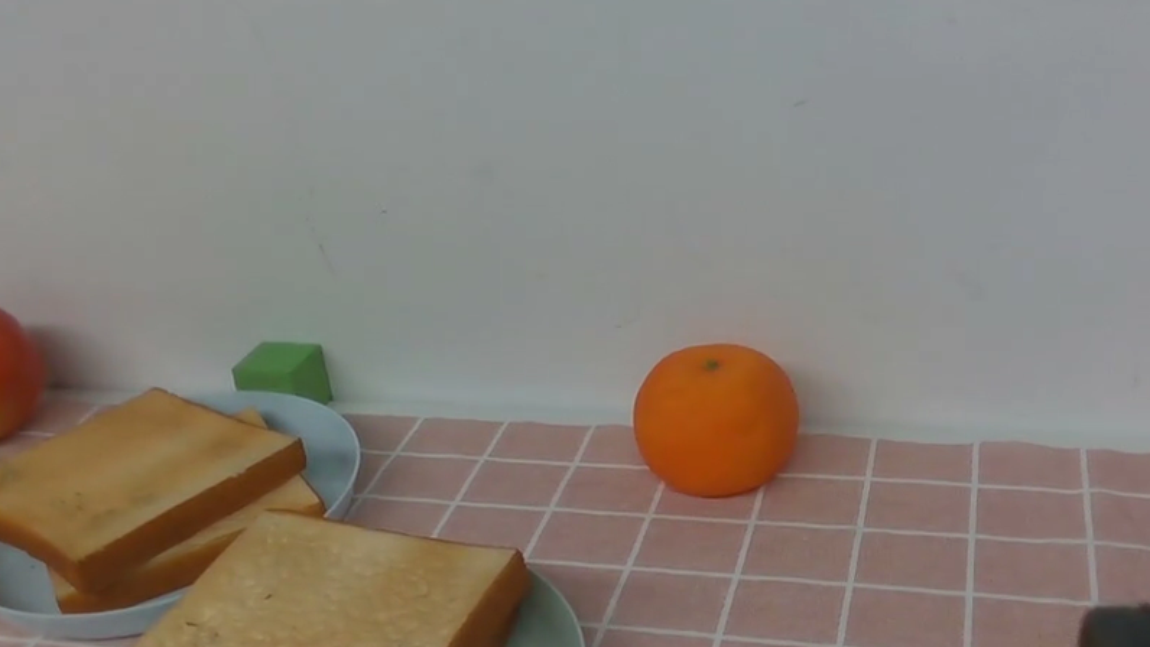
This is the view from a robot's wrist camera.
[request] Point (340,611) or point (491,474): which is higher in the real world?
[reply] Point (340,611).
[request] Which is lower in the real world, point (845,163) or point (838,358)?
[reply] Point (838,358).
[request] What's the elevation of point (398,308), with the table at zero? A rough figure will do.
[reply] 6 centimetres.
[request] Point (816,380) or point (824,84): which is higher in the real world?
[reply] Point (824,84).
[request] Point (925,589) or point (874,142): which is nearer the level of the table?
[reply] Point (925,589).
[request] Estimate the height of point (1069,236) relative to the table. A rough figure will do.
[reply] 10 centimetres.
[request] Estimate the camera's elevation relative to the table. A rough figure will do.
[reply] 34 centimetres.
